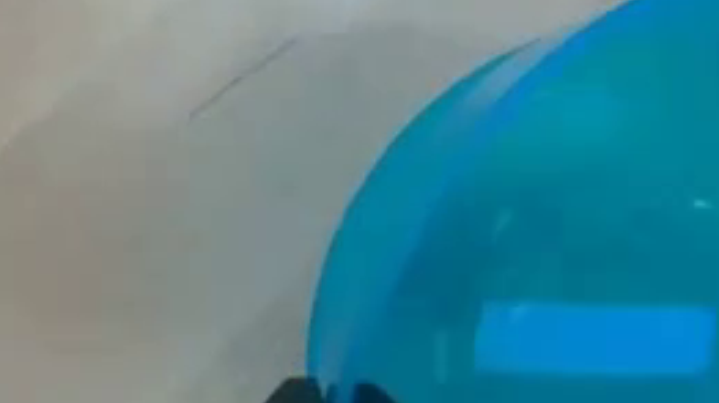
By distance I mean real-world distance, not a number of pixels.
The distance separating the spot at (193, 335) and the spot at (391, 346) is roughly 32 millimetres.
The picture puts the spot at (391, 346) at a depth of 141 millimetres.
Relative to the camera, the spot at (539, 278) sits at a depth of 149 millimetres.
The camera is separated from the spot at (193, 335) by 141 millimetres.
The estimated depth of the spot at (204, 72) from the camera is 135 millimetres.
The estimated distance from the spot at (539, 278) to the spot at (122, 248) is 68 millimetres.
